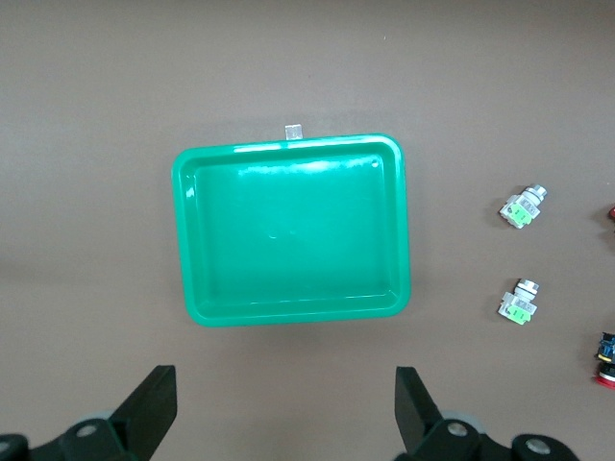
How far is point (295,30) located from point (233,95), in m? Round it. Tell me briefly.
The estimated distance from point (233,95) to point (295,30) is 0.13 m.
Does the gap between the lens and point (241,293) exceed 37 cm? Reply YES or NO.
YES
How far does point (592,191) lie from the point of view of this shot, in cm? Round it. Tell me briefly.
From the viewpoint of this photo, point (592,191) is 55 cm away.
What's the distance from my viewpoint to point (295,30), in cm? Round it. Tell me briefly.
Seen from the camera, point (295,30) lies at a depth of 53 cm.
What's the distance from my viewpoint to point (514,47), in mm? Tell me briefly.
In camera coordinates, point (514,47) has a depth of 522 mm.
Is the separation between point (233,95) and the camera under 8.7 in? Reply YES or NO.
NO
